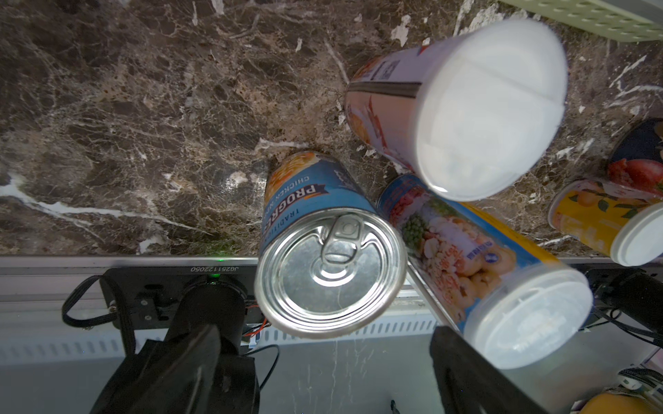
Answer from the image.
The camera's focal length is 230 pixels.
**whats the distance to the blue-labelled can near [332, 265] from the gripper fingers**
3.8 centimetres.

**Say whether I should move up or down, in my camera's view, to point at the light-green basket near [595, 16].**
Up.

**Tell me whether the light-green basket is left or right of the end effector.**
Right.

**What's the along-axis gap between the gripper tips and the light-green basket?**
18.9 centimetres.

